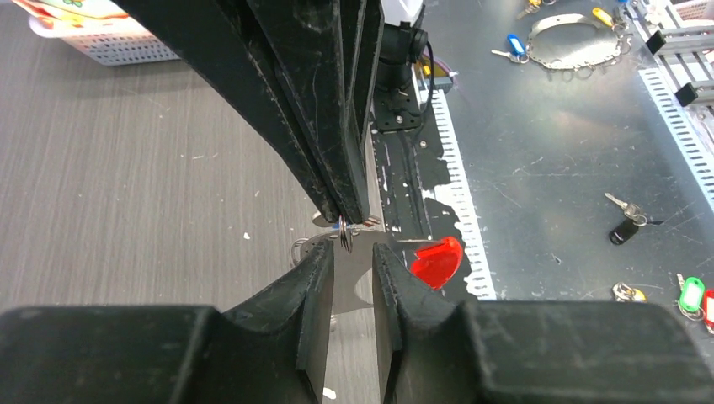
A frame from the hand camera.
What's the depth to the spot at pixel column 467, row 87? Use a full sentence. In this image, the depth of the spot at pixel column 467, row 87 is roughly 59.5 cm.
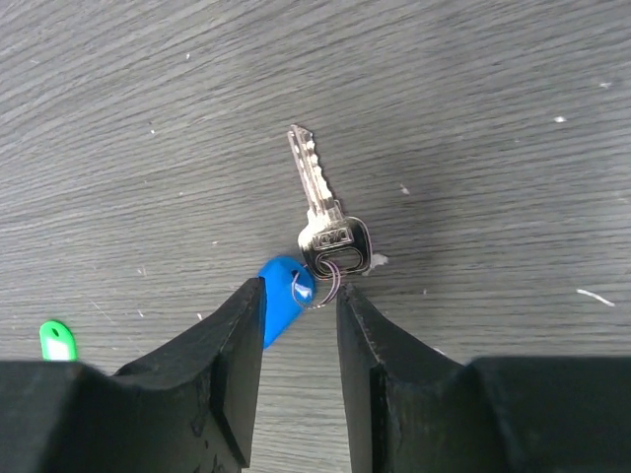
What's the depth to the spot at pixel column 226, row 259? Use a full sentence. In this image, the depth of the spot at pixel column 226, row 259 is roughly 16.6 cm.
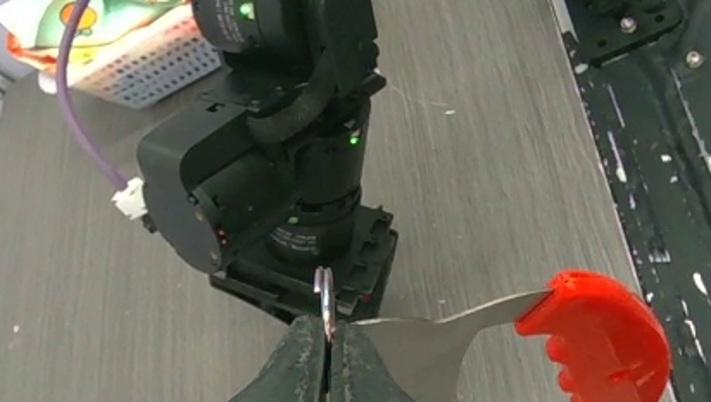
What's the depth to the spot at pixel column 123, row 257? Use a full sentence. In this image, the depth of the spot at pixel column 123, row 257 is roughly 72.0 cm.
